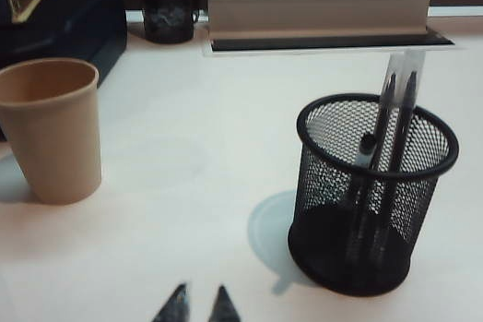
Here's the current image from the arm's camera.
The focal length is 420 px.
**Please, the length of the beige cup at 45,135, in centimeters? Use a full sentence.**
The maximum extent of the beige cup at 45,135 is roughly 11.0 cm.

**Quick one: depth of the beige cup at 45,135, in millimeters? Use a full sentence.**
In camera coordinates, the beige cup at 45,135 has a depth of 286 mm.

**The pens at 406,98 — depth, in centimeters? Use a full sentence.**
Relative to the camera, the pens at 406,98 sits at a depth of 26.4 cm.

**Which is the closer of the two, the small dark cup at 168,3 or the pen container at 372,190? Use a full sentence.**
Comparing the small dark cup at 168,3 with the pen container at 372,190, the nearer to the camera is the pen container.

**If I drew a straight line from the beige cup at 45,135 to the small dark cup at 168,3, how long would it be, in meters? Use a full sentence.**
Taking depth into account, the beige cup at 45,135 and the small dark cup at 168,3 are 0.367 m apart.

